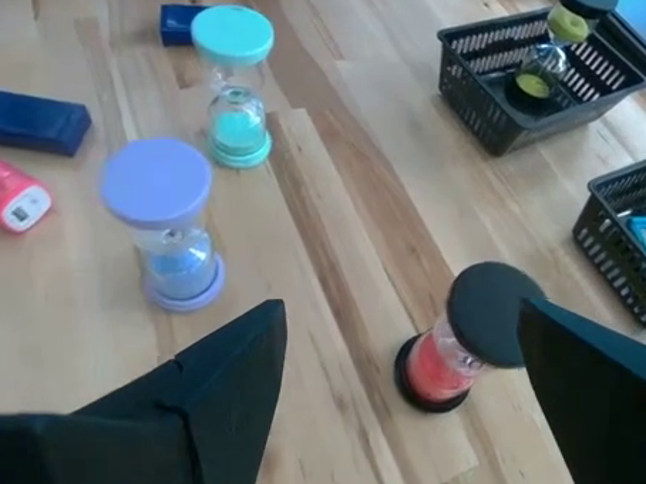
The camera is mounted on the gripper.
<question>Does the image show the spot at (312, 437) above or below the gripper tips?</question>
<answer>below</answer>
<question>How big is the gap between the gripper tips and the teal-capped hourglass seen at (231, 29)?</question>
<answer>about 21.6 cm</answer>
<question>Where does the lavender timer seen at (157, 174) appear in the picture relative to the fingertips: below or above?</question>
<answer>above</answer>
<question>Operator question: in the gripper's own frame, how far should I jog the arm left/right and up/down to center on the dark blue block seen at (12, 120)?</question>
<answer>left by 24.0 cm, up by 2.2 cm</answer>
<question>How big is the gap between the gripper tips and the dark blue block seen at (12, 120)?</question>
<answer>about 31.4 cm</answer>
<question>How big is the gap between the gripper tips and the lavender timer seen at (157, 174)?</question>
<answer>about 14.0 cm</answer>
